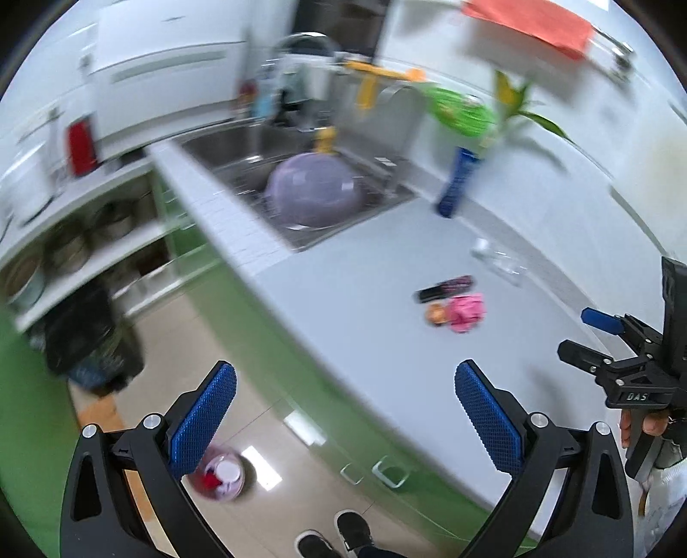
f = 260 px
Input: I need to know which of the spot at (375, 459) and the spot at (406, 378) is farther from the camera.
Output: the spot at (375, 459)
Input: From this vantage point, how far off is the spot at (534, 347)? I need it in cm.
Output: 39.4 centimetres
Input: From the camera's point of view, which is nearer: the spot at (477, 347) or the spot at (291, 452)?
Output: the spot at (477, 347)
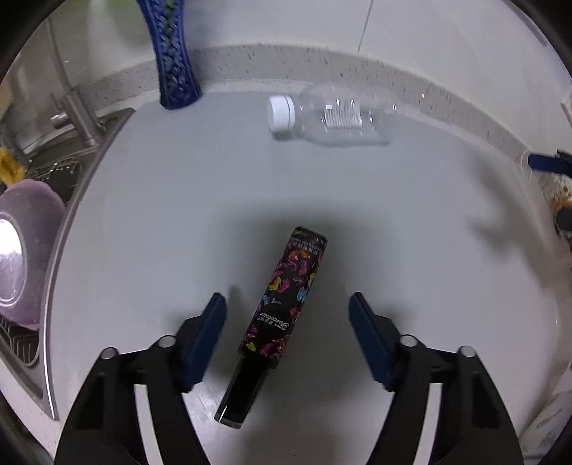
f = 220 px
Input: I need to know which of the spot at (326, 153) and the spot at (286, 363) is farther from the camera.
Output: the spot at (326, 153)
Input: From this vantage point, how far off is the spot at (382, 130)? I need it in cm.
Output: 21.9 centimetres
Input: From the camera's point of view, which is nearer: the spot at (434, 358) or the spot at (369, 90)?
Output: the spot at (434, 358)
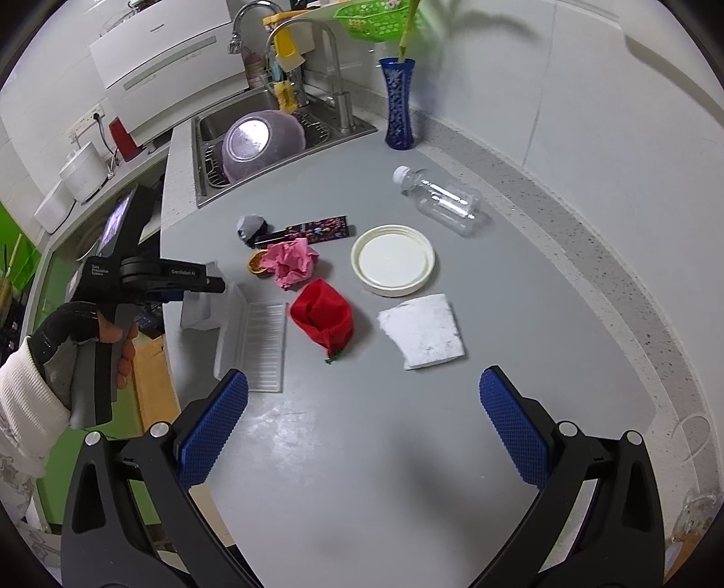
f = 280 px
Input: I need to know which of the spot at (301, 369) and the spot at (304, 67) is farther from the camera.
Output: the spot at (304, 67)
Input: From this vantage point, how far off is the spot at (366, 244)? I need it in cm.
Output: 33.8 centimetres
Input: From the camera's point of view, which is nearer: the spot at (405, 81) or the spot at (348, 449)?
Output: the spot at (348, 449)
